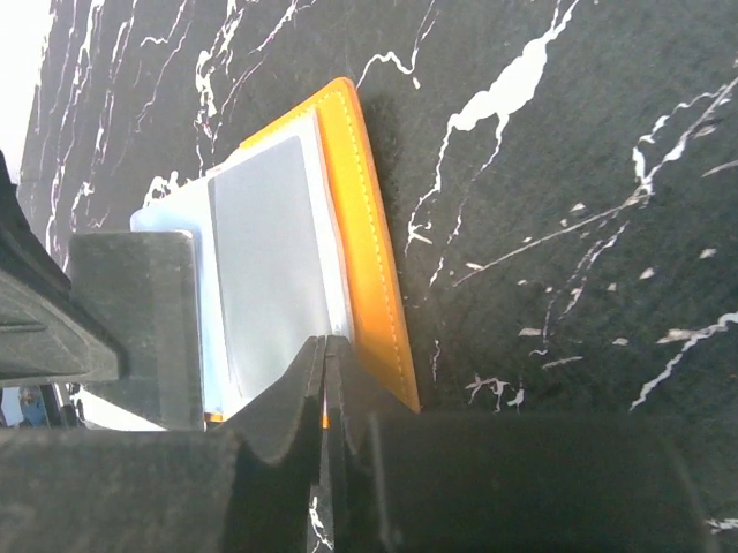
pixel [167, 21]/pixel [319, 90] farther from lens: pixel [167, 21]
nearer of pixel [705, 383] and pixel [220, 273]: pixel [705, 383]
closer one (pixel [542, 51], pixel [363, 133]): pixel [542, 51]
